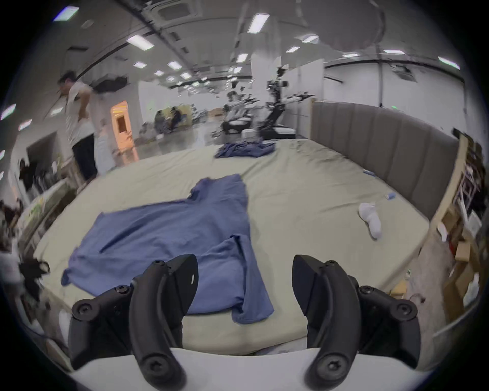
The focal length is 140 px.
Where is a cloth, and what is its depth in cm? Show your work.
Position in the image: (243, 148)
Edges: (218, 149), (274, 148)
Size in pixels = sqrt((274 - 218)^2 + (149 - 148)^2) = 56 px
True size: about 34.2 cm
Distance from the camera = focal length * true size / size in pixels = 140 * 34.2 / 56 = 85.5 cm
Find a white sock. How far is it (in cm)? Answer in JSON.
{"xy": [367, 212], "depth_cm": 32.2}
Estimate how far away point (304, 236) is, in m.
0.310
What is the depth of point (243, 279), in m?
0.215
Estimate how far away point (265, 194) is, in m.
0.461
